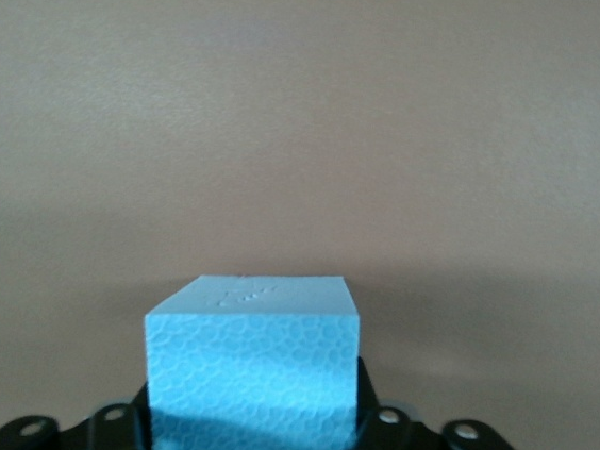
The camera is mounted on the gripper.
Along the camera's viewing axis, the sky-blue block located at (x=253, y=364) is 112 millimetres out.
Measured from the camera, the spot at pixel (x=55, y=311) is 171 millimetres away.
From the spot at pixel (x=55, y=311) to the sky-blue block located at (x=253, y=364) it is 108 millimetres.
The estimated depth of the spot at pixel (x=402, y=398) from the camera is 174 millimetres.
